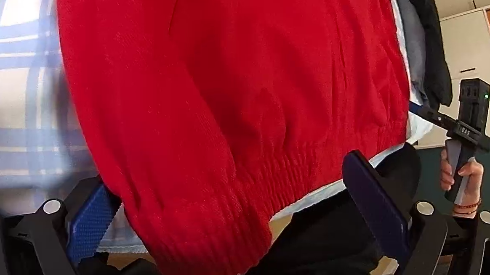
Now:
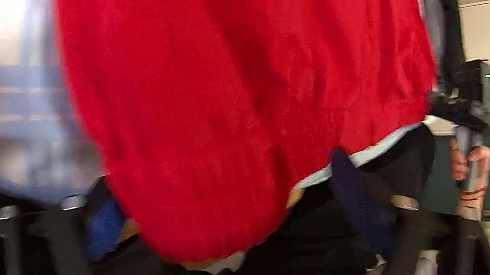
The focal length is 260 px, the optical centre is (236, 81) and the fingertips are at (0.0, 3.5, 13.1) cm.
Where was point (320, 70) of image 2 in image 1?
[290, 115]
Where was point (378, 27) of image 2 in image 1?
[352, 63]
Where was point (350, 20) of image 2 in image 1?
[320, 64]
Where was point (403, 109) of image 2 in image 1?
[380, 136]
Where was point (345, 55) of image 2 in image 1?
[315, 98]
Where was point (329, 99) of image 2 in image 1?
[301, 140]
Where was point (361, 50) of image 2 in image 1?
[332, 90]
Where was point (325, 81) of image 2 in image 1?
[296, 125]
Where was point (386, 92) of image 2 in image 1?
[362, 123]
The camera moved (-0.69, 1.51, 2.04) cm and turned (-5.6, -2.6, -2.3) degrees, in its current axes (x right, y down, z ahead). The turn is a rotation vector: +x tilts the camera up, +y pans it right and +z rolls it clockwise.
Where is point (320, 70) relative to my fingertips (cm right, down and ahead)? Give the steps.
In image 1: (290, 115)
Lens distortion: too large to triangulate
Estimated depth ~ 16.4 cm
Right of the camera ~ 5.5 cm
Down from the camera ~ -0.8 cm
Offset = (right, down, depth) - fingertips = (5.5, -0.8, 16.4) - (0.0, 3.5, 13.1) = (5.5, -4.3, 3.3) cm
Would closing now pinch that exact spot? no
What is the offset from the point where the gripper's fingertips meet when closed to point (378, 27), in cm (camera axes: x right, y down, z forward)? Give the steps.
In image 1: (352, 63)
Lens distortion: too large to triangulate
Estimated depth ~ 24.2 cm
Right of the camera ~ 15.1 cm
Down from the camera ~ -5.7 cm
Offset = (right, down, depth) - fingertips = (15.1, -5.7, 24.2) - (0.0, 3.5, 13.1) = (15.1, -9.2, 11.1) cm
Would closing now pinch that exact spot? no
